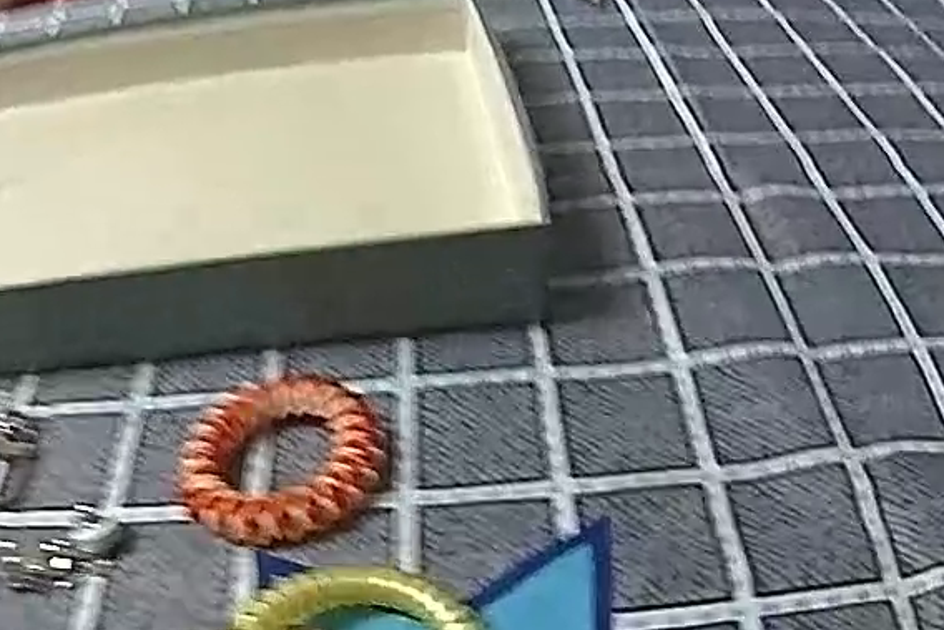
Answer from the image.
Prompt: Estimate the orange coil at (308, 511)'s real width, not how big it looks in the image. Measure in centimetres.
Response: About 5.4 cm.

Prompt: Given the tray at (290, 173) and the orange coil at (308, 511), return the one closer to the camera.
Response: Looks like the orange coil.

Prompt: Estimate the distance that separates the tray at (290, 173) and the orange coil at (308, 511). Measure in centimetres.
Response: 17.4 cm

